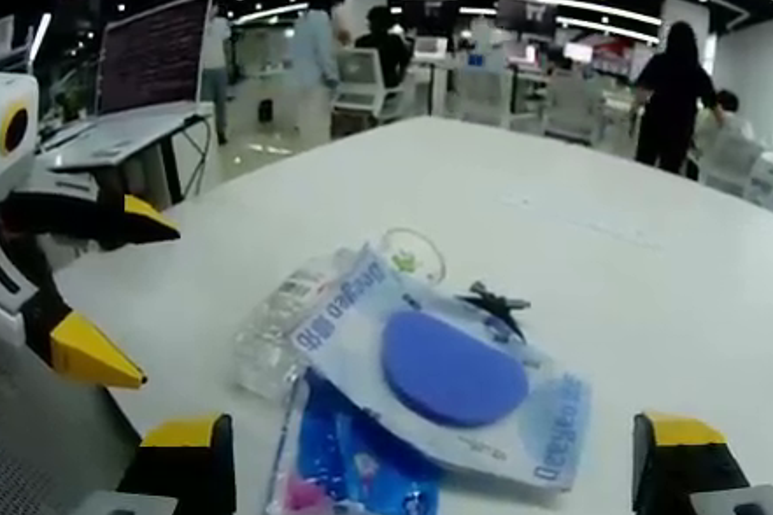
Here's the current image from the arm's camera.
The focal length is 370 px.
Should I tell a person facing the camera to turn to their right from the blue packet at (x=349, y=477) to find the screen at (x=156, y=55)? Yes.
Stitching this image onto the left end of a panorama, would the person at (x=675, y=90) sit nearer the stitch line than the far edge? Yes.
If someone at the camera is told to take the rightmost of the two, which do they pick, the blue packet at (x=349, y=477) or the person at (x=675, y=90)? The person.
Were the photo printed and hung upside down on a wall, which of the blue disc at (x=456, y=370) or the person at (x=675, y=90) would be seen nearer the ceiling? The blue disc.
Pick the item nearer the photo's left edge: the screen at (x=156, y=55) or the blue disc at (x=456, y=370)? The screen.
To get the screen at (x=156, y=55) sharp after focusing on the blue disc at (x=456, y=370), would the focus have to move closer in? No.
